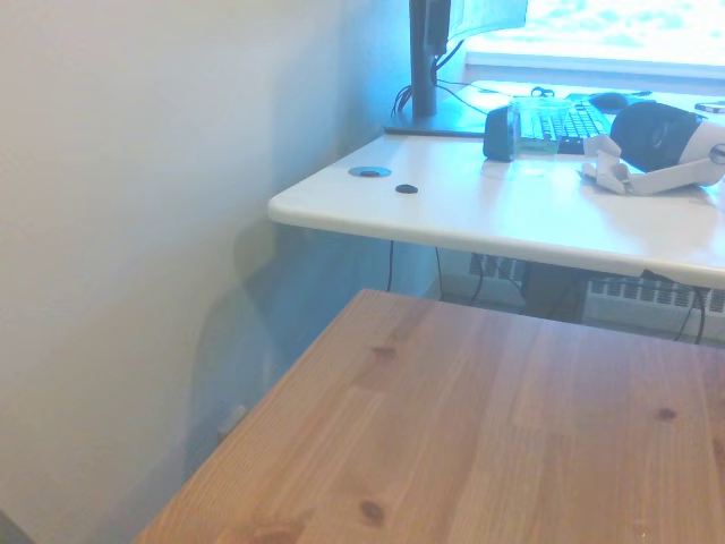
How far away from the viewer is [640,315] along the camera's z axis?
198.0 cm

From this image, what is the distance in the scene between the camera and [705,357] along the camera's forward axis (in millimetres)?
600

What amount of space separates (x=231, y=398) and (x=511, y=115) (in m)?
0.676

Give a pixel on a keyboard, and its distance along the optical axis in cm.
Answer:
(562, 119), 149.9 cm

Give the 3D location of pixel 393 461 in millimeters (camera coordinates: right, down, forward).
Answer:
(22, 125, 469)

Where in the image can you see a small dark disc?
(406,188)

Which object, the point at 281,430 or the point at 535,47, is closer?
the point at 281,430

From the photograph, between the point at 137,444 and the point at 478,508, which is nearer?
the point at 478,508

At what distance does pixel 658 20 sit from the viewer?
222.2cm

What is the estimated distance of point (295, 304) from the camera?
48.67 inches

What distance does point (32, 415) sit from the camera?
689 mm

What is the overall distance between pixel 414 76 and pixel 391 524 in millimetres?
1224

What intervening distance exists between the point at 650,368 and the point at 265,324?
2.240 ft

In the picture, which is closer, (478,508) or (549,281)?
(478,508)

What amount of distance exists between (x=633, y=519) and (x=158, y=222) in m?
0.609

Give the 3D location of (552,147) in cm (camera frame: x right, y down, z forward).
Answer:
(33.5, -22.4, 122.3)

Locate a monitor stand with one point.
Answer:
(429, 64)

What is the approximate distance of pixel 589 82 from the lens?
231.8 centimetres

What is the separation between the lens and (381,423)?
507 mm

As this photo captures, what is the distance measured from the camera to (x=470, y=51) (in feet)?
7.952
